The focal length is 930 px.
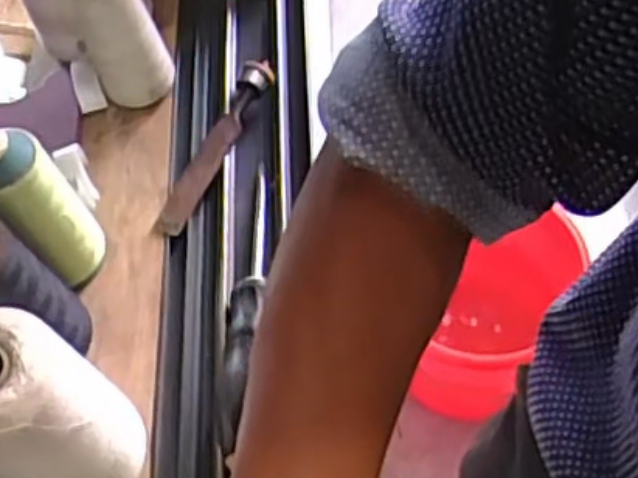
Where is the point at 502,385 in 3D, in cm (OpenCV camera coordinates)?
(25.9, 20.7, 131.6)

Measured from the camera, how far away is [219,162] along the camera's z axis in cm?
54.6

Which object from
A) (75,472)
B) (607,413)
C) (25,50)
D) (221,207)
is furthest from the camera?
(25,50)

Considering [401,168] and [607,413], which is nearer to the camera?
[401,168]

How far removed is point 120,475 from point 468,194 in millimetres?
208

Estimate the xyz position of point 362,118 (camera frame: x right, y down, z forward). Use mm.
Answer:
(17, -46, 359)

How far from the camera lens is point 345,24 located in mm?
1961

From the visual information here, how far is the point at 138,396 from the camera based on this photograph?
479 millimetres

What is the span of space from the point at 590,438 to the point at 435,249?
0.149 meters

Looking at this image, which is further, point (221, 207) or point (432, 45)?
point (221, 207)

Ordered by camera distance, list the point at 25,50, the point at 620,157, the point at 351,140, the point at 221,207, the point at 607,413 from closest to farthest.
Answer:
1. the point at 620,157
2. the point at 351,140
3. the point at 607,413
4. the point at 221,207
5. the point at 25,50

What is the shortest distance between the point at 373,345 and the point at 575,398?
0.161 m

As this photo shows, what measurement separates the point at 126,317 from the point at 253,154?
12.4 cm

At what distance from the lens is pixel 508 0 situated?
320 mm

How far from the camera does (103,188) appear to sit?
1.800 feet

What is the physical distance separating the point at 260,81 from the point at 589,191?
27.7 cm

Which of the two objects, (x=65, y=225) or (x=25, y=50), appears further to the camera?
(x=25, y=50)

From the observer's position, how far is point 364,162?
35.3 cm

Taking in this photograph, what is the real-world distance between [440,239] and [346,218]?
0.047 meters

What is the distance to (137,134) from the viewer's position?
564 mm

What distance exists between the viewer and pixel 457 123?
339mm

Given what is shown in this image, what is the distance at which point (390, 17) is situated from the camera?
37.6 cm

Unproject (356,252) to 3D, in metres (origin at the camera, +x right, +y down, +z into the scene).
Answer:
(0.015, 0.005, 0.366)
